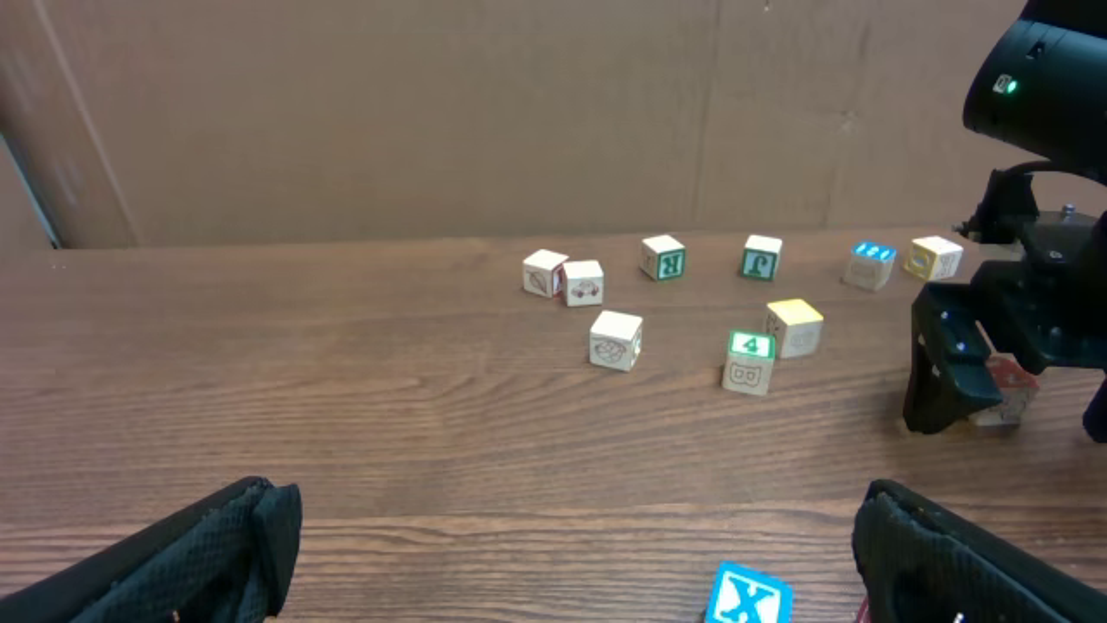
- Relative to the teal-faced cube seen at (763, 248), is the camera's pointing error a rightward one?
- No
- Gust hitting the teal-faced cube seen at (763, 248) on its outward-facing side: would it move left or right in the photo?
- Left
